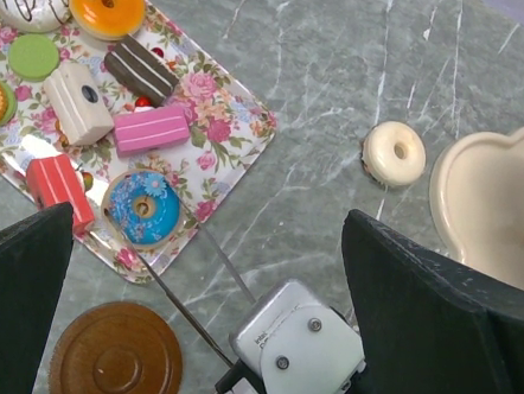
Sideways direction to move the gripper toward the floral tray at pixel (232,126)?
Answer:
Right
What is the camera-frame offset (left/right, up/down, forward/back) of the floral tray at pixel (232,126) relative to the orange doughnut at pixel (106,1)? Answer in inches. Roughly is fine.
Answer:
5 inches right, then 5 inches down, then 1 inch forward
